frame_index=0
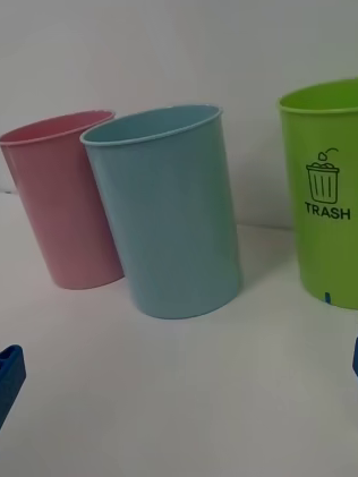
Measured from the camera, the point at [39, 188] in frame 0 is 58 centimetres away.
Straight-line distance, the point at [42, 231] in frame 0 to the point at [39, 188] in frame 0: 7 centimetres.
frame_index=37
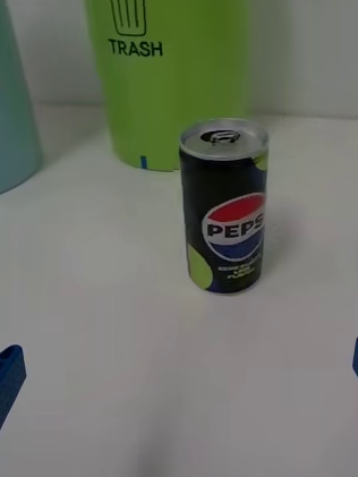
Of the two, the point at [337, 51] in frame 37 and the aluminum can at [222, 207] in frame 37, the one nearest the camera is the aluminum can at [222, 207] in frame 37.
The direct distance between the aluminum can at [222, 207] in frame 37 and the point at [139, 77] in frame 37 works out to 19 centimetres.
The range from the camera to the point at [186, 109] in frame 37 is 40 centimetres.
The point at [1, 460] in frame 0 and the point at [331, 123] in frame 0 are 42 centimetres apart.
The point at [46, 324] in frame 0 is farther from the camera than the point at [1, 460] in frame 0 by 18 centimetres.
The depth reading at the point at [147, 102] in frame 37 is 40 centimetres.
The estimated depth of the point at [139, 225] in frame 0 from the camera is 48 centimetres.
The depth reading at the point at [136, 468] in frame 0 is 36 centimetres.
